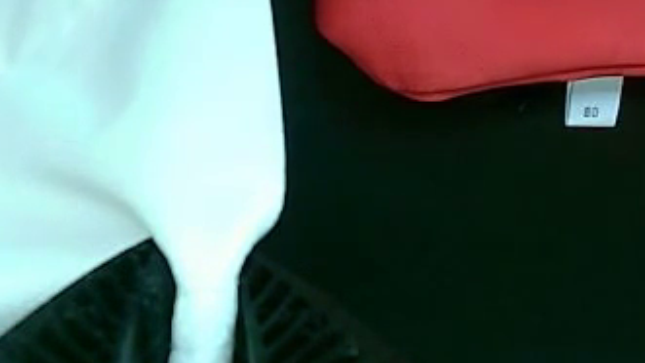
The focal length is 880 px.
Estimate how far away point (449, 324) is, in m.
0.253
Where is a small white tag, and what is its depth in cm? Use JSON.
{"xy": [591, 108], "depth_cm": 24.7}
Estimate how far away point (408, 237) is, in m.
0.249
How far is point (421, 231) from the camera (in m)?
0.249
